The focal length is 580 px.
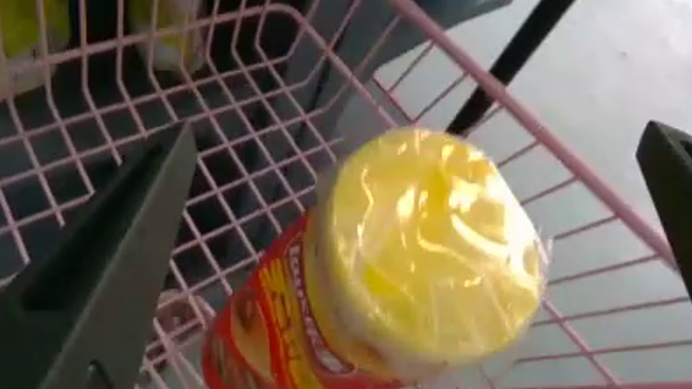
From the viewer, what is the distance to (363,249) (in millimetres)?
156

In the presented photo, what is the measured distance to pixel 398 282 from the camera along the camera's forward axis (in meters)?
0.154

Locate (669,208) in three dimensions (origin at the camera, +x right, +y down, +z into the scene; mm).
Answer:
(60, 3, 105)

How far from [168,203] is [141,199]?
0.034 ft

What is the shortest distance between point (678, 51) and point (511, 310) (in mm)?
2145

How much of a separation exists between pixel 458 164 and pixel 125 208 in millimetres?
103

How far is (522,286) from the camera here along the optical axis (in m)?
0.162

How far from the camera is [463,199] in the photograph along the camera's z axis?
0.166 metres

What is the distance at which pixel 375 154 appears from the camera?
6.51 inches

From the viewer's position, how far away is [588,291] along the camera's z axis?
1264 mm

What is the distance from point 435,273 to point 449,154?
0.038 m

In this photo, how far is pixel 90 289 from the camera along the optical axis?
0.080 metres

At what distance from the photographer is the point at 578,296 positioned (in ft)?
4.115

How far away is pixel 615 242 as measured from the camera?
4.485 feet

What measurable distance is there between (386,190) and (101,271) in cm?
9.2

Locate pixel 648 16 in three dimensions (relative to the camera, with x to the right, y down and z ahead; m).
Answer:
(1.074, -0.632, 1.969)

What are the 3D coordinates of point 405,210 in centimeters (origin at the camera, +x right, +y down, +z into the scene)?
(1.7, 0.4, 16.1)
